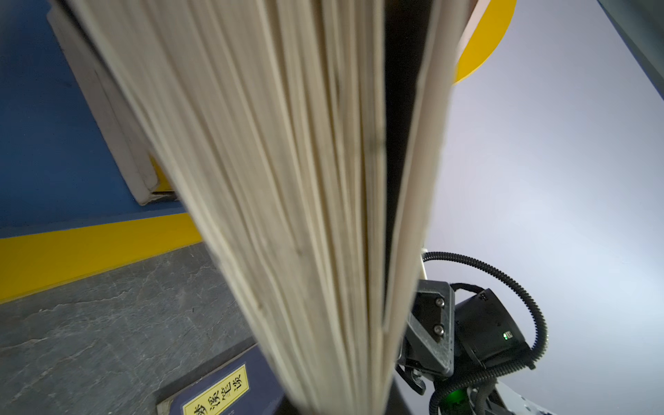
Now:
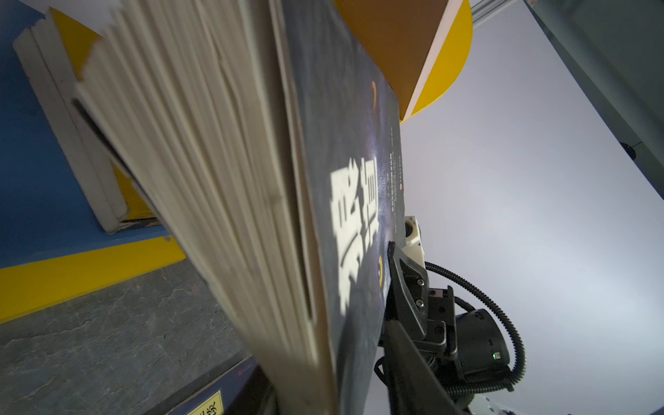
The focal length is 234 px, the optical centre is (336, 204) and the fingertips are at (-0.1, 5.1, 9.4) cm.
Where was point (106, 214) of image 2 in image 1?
[138, 185]
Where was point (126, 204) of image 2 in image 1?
[156, 176]
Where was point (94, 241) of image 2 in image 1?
[128, 212]
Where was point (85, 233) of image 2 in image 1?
[119, 203]
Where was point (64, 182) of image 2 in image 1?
[98, 152]
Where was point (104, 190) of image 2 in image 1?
[135, 161]
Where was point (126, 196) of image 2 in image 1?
[156, 167]
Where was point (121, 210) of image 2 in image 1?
[152, 181]
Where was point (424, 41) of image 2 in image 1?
out of view
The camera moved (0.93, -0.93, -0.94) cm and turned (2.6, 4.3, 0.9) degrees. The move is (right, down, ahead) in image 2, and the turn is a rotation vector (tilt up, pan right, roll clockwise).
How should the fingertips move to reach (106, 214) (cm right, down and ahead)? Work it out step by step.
Same point in image 1: (138, 185)
Lens distortion: small, but non-square pixels can throw off triangulation
Depth by eye ≈ 15.9 cm
Right of the camera = (x - centre x) · depth / focal length = (106 - 336) · 15.9 / 234 = -15.6 cm
Down from the camera = (y - centre y) · depth / focal length = (214 - 204) · 15.9 / 234 = 0.7 cm
From the fingertips = (right, down, depth) - fingertips = (-15.6, 0.7, 15.9) - (-0.1, 5.1, 9.4) = (-15.5, -4.4, 6.5) cm
Between the fingers? no
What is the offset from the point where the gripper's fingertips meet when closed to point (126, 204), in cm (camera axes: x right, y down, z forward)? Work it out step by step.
Same point in image 1: (156, 176)
Lens distortion: small, but non-square pixels can throw off triangulation
Depth by eye ≈ 15.6 cm
Right of the camera = (x - centre x) · depth / focal length = (126 - 336) · 15.6 / 234 = -14.0 cm
Down from the camera = (y - centre y) · depth / focal length = (204 - 204) · 15.6 / 234 = 0.0 cm
From the fingertips = (right, down, depth) - fingertips = (-14.0, 0.0, 15.6) - (-0.1, 5.1, 9.4) = (-13.9, -5.1, 6.2) cm
Between the fingers? no
